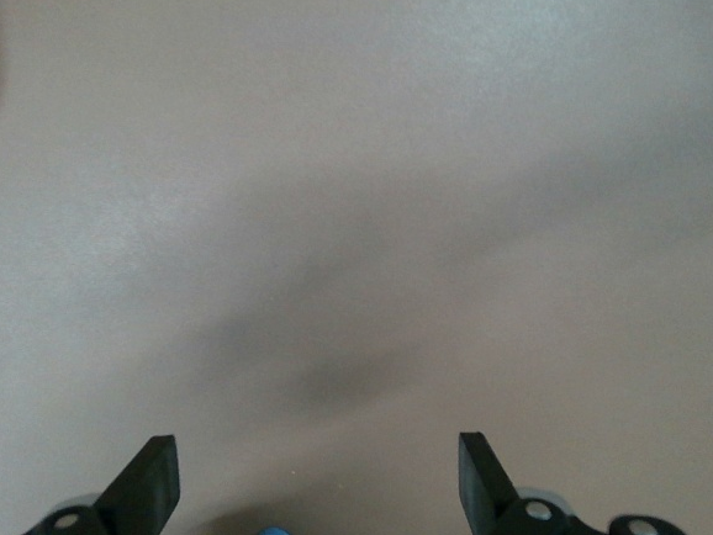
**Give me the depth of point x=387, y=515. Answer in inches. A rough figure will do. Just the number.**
14

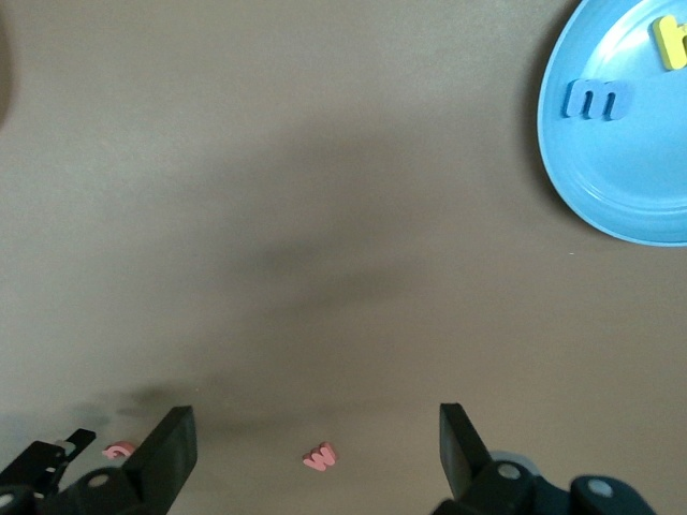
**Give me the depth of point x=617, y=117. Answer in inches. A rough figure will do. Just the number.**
11

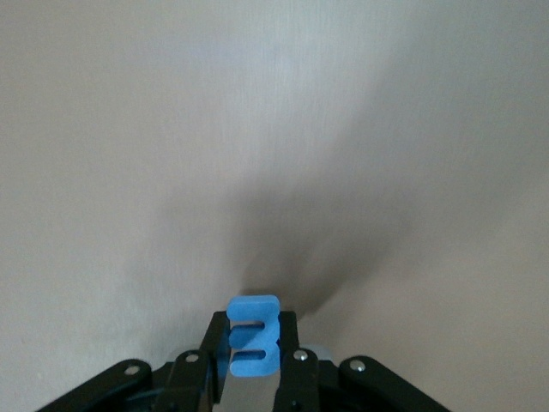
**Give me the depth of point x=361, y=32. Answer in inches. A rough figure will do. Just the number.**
6

